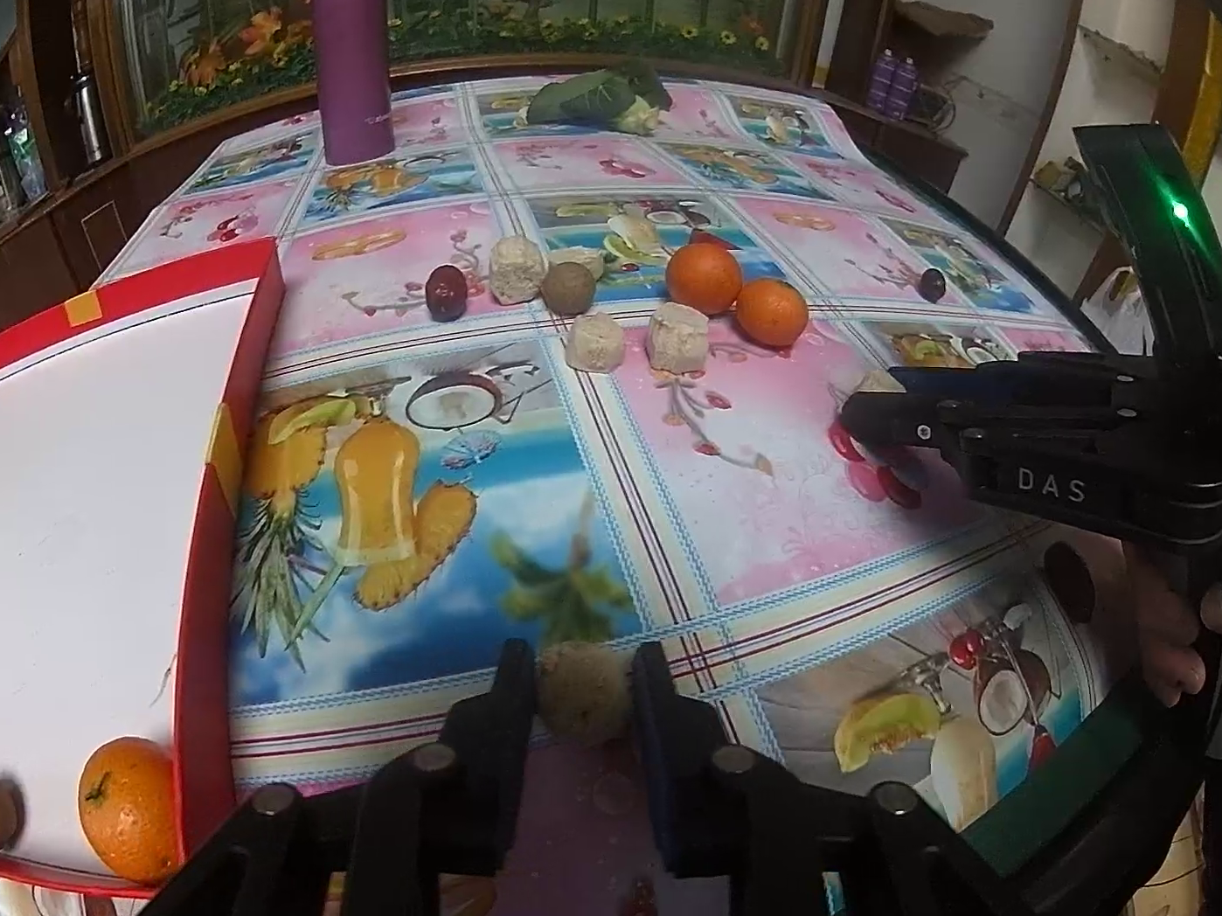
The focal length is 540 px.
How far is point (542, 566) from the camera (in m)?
0.148
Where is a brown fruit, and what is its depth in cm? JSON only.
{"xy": [584, 692], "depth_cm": 11.4}
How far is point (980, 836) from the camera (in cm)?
10.2
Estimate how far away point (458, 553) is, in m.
0.149
